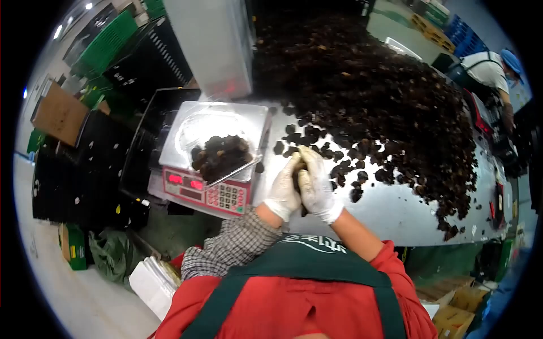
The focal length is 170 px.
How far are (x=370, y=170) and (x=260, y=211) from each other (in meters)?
0.394

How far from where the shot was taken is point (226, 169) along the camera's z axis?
0.390m

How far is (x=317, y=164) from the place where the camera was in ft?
1.041

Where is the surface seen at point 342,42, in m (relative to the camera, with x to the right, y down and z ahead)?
(0.245, -0.492, 0.492)

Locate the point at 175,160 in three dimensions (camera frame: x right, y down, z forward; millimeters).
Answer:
(-288, -28, 424)

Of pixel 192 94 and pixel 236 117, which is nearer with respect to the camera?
pixel 236 117

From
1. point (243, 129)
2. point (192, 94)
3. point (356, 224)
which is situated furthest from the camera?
point (192, 94)

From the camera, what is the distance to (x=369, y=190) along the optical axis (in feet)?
1.605

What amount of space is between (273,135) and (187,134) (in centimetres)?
27.0

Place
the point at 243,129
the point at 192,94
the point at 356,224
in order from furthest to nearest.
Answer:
the point at 192,94 → the point at 243,129 → the point at 356,224

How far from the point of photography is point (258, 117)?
448 mm

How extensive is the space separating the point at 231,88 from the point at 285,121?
0.213m

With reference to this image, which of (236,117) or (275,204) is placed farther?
(236,117)

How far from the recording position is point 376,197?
485mm

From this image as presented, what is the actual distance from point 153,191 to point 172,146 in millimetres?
545

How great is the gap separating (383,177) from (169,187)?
0.691 metres

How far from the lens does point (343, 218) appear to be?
1.026 feet

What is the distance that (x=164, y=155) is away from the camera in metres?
0.437

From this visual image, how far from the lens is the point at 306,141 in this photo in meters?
0.536

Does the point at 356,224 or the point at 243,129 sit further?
the point at 243,129

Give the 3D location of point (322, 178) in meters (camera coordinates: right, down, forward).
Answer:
(0.083, 0.013, 0.316)

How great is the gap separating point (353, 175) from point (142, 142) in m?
1.025

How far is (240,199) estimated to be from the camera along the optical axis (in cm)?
44.5
